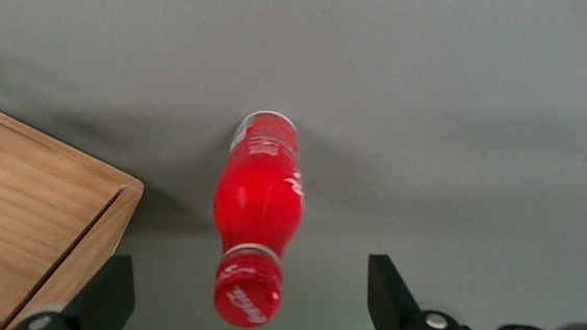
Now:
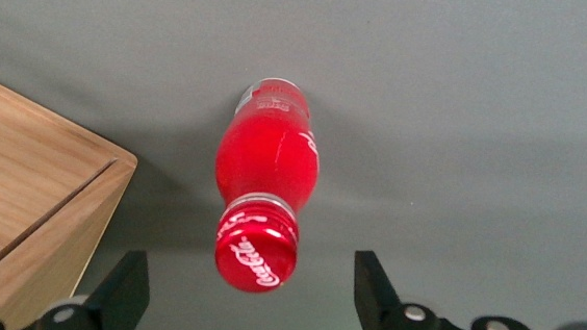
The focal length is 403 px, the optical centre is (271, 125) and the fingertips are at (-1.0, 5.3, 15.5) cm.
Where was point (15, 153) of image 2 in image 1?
[36, 191]
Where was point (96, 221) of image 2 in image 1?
[109, 245]
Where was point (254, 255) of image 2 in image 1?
[245, 300]
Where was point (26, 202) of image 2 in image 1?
[50, 238]
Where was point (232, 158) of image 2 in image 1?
[227, 205]
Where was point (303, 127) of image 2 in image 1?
[289, 170]
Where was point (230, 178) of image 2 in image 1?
[226, 224]
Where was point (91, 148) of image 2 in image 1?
[101, 178]
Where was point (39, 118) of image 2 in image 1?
[54, 152]
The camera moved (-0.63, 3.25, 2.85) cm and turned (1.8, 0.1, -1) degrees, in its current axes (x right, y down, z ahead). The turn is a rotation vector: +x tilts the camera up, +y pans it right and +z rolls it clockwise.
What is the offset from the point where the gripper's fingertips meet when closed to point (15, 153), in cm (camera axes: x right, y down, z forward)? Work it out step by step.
In image 1: (36, 191)
Lens distortion: small
Without the rotation = (36, 191) rotated by (-1.8, -0.1, 1) degrees = (33, 200)
Disparity in y = 200 - 153 = 47 px
Pixels from centre = 200 - 125 = 75 px
Depth = (focal length × move down - pixels from centre × move ahead) / disparity = (403 × 3.25 - 75 × 2.85) / 47 = (1309.75 - 213.75) / 47 = 1096 / 47 = 23.3 cm
Right of the camera ≈ -15.0 cm
Down from the camera ≈ 1.7 cm
From the fingertips = (right, down, depth) - fingertips = (-15.0, 1.7, 23.3) - (-1.0, 5.3, 15.5) = (-14.0, -3.6, 7.8) cm
Between the fingers? no
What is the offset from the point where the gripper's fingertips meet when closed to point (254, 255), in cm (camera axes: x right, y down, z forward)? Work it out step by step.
In image 1: (245, 300)
Lens distortion: small
Without the rotation = (245, 300) rotated by (-1.8, -0.1, 1) degrees = (241, 315)
Disparity in y = 315 - 255 = 60 px
Pixels from centre = 315 - 125 = 190 px
Depth = (focal length × move down - pixels from centre × move ahead) / disparity = (403 × 3.25 - 190 × 2.85) / 60 = (1309.75 - 541.5) / 60 = 768.25 / 60 = 12.8 cm
Right of the camera = (x - centre x) × depth / focal length = (254 - 271) × 12.8 / 403 = -0.5 cm
Down from the camera = (y - centre y) × depth / focal length = (255 - 125) × 12.8 / 403 = 4.1 cm
From the fingertips = (right, down, depth) - fingertips = (-0.5, 4.1, 12.8) - (-1.0, 5.3, 15.5) = (0.5, -1.2, -2.7) cm
Between the fingers? maybe
